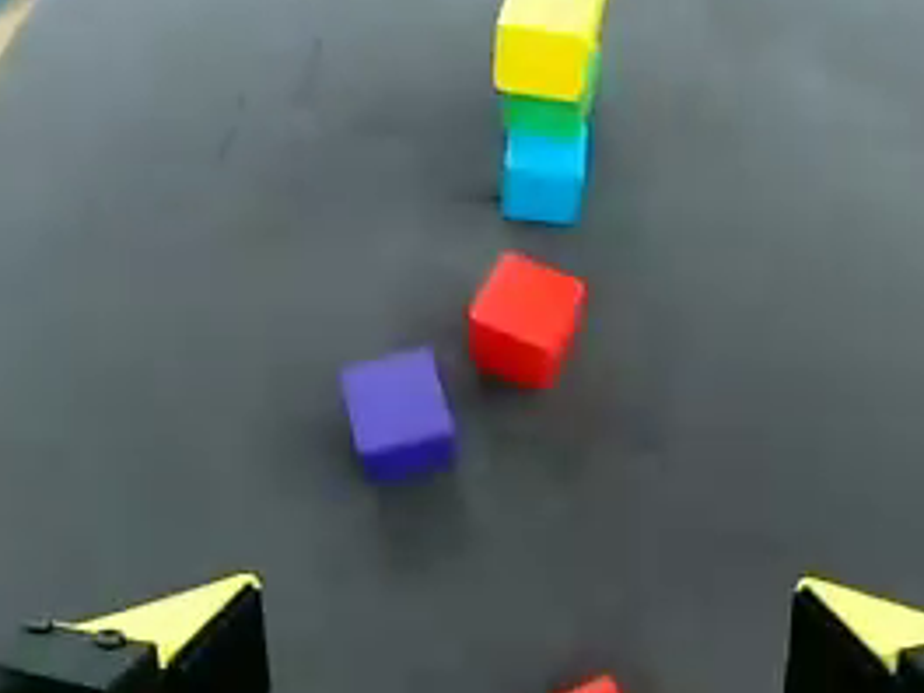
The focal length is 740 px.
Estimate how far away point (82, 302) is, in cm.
26.9
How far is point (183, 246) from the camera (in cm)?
28.6
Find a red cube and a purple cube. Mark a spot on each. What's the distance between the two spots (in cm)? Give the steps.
Red cube: at (526, 313), depth: about 24.5 cm
Purple cube: at (400, 418), depth: about 22.3 cm
Difference across the image: about 5.1 cm
Depth difference = 24.5 - 22.3 = 2.2 cm
Straight-line distance = sqrt(difference across the image^2 + depth difference^2) = sqrt(5.1^2 + 2.2^2) = 5.6 cm
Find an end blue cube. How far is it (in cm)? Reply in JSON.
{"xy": [547, 166], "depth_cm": 27.8}
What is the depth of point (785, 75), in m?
0.367
